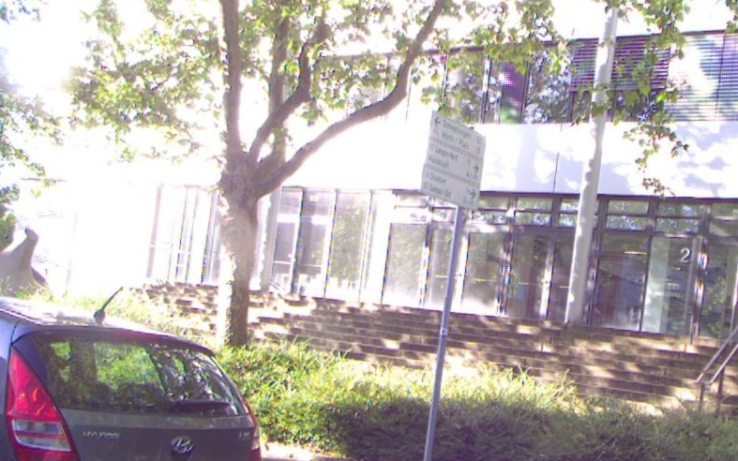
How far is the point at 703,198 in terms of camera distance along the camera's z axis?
20.8 m

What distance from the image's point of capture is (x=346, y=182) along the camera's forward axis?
2687 cm

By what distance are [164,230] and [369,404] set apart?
900 inches

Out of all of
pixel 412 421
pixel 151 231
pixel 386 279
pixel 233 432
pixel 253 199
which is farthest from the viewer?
pixel 151 231

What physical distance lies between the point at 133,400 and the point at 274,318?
54.7ft

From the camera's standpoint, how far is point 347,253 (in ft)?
121

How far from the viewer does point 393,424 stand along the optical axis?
979cm

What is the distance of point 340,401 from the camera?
1028 centimetres

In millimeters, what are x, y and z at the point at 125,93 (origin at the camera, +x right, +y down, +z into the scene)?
(-2958, -1583, 11830)

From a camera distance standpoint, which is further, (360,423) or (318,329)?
(318,329)

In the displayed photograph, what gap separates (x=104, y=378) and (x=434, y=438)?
533cm

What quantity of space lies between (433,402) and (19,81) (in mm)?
14586

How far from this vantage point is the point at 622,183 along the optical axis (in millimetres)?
22043

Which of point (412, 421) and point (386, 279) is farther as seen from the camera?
point (386, 279)

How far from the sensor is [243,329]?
11963 mm

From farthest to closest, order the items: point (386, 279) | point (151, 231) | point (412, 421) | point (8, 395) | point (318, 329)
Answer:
point (151, 231)
point (386, 279)
point (318, 329)
point (412, 421)
point (8, 395)

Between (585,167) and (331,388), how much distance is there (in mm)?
9652

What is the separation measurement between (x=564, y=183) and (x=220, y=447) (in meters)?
19.3

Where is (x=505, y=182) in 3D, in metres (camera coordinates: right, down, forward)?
(3.53, -1.18, 23.79)

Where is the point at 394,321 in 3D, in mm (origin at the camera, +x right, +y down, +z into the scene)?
(553, 1868, 19557)

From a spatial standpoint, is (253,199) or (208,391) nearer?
(208,391)

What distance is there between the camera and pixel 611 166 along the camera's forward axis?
22272mm

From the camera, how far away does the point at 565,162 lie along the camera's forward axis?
75.4ft
